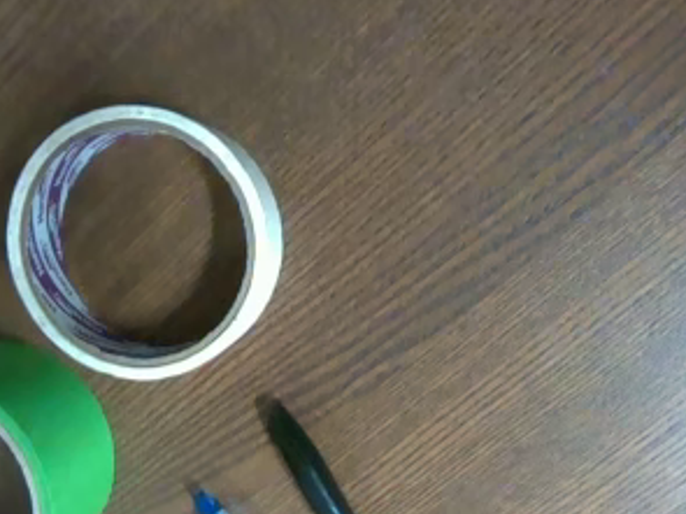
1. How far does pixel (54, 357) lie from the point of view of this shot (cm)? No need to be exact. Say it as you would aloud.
twenty-eight centimetres
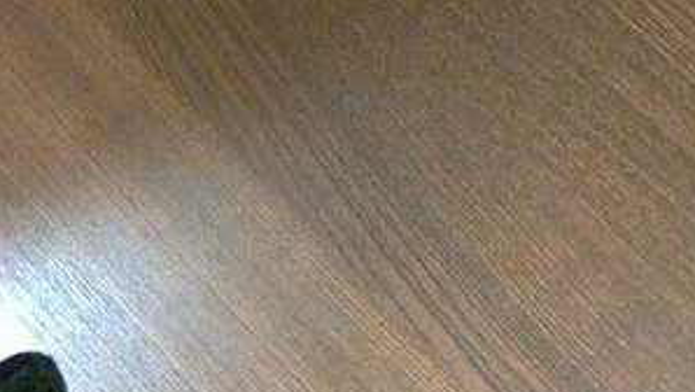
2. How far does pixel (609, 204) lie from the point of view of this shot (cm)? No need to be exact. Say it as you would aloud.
thirty-three centimetres
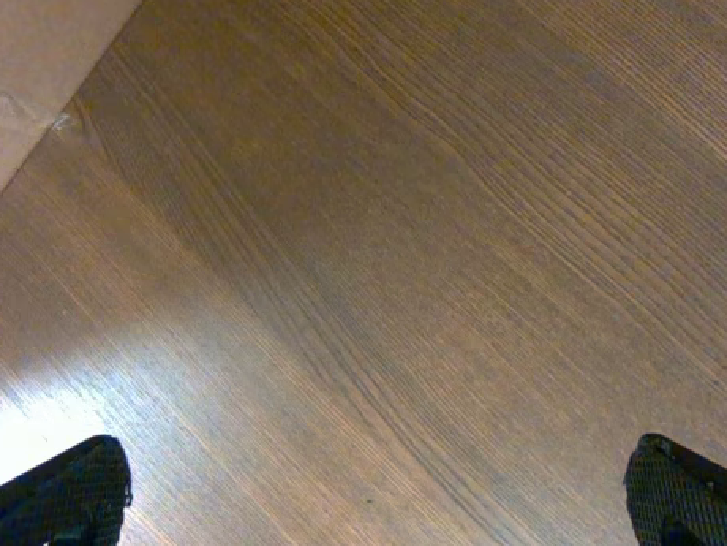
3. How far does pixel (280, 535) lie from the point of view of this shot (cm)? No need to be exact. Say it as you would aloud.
thirty-seven centimetres
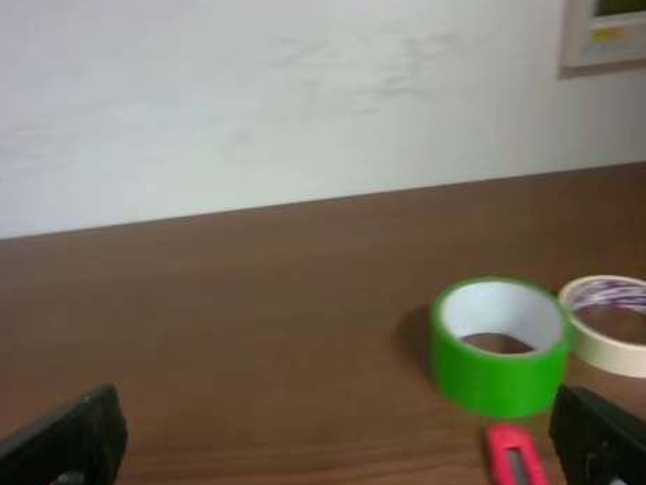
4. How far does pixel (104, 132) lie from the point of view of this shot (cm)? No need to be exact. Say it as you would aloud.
fifty-eight centimetres
